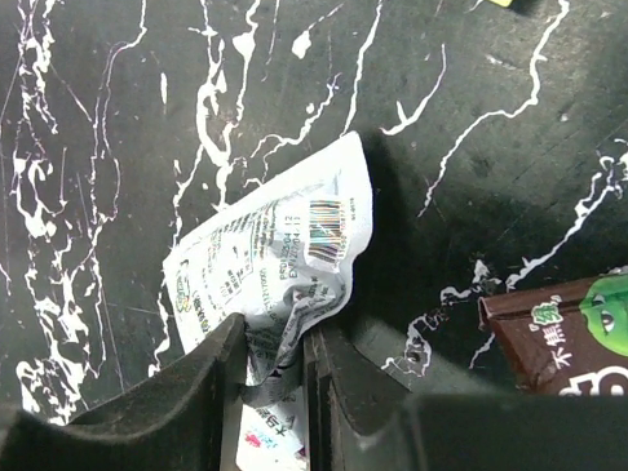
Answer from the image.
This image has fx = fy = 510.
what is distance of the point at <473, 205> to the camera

140 millimetres

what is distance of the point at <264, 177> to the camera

173 millimetres

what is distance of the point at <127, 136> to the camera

201 millimetres

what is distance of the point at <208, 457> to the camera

77 millimetres

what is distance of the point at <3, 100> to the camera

237 millimetres

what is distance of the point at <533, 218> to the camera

133 millimetres

